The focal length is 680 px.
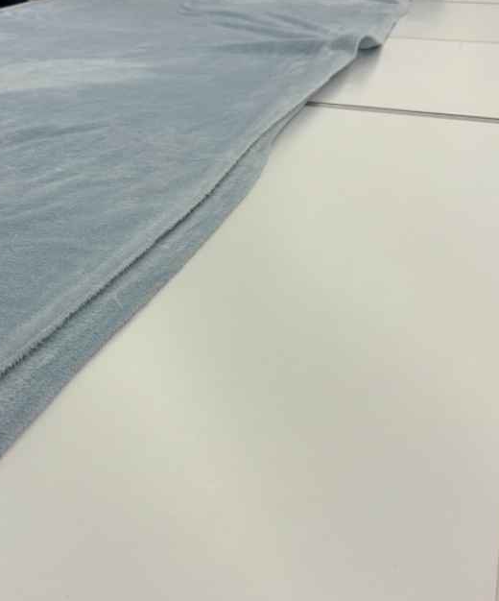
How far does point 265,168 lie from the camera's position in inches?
29.7

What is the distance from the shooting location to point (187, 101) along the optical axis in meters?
0.92

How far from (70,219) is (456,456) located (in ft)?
1.31

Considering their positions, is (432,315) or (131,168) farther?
(131,168)

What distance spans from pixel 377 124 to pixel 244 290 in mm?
438

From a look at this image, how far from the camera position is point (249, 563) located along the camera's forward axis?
333mm

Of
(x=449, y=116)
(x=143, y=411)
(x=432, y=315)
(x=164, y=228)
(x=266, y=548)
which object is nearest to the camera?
(x=266, y=548)

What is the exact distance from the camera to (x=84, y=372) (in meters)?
0.45

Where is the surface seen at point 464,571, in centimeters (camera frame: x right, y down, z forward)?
(10, 13, 33)

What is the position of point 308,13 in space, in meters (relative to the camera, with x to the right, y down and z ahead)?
(0.12, -0.59, 1.40)

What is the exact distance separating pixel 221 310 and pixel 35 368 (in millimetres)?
145

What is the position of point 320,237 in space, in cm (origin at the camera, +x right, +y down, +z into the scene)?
(6, -6, 61)

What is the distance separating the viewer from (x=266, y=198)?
68 centimetres

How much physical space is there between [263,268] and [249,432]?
19 centimetres

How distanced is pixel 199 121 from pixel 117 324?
430 mm

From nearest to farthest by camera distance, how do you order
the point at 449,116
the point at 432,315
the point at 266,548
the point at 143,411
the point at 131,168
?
the point at 266,548, the point at 143,411, the point at 432,315, the point at 131,168, the point at 449,116

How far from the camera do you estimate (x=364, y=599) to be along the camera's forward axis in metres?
0.32

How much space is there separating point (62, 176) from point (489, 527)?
0.54 m

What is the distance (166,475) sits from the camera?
1.24ft

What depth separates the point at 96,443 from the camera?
40cm

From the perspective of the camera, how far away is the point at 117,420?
0.42 m

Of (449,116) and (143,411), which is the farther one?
(449,116)

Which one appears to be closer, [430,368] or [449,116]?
[430,368]
